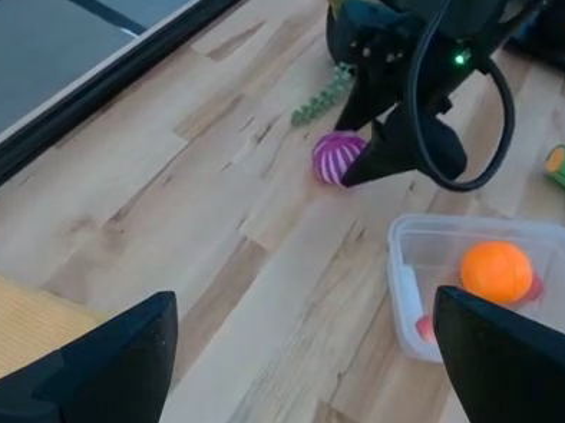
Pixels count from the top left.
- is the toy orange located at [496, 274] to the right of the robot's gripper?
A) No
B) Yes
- B
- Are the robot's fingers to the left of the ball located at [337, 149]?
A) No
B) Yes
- B
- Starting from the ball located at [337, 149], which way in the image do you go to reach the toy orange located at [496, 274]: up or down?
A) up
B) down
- B
